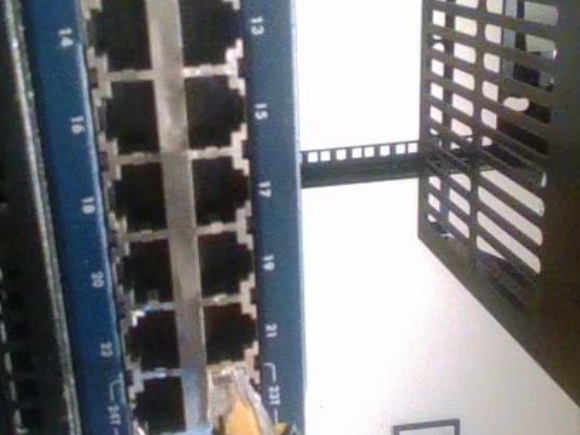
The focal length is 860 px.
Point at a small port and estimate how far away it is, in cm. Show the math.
Location: (215, 104)
Opposite edges: (213, 77), (218, 145)
Size in the image = √((218 - 213)² + (145 - 77)²) = 68 px
Real size ≈ 1.2 cm
Distance = focal length × real size / size in the image = 860 × 1.2 / 68 = 15.2 cm
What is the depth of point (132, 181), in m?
0.155
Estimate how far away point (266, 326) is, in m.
0.167
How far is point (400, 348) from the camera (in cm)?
359.3
